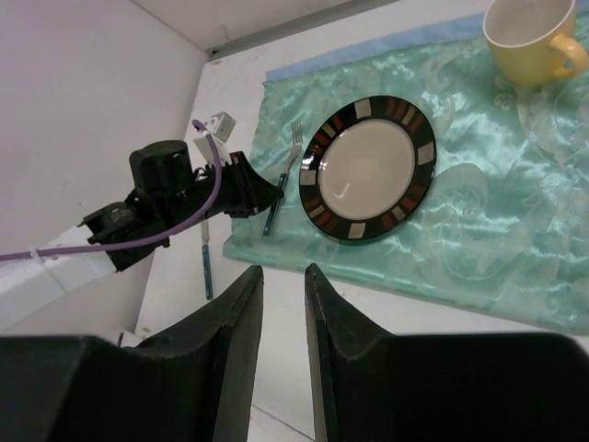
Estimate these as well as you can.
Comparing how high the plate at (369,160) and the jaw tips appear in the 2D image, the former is higher.
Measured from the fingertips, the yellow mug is 43 centimeters away.
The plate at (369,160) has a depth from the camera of 54 centimeters.
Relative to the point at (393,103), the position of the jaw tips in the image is lower.
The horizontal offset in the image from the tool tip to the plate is 12 centimeters right.
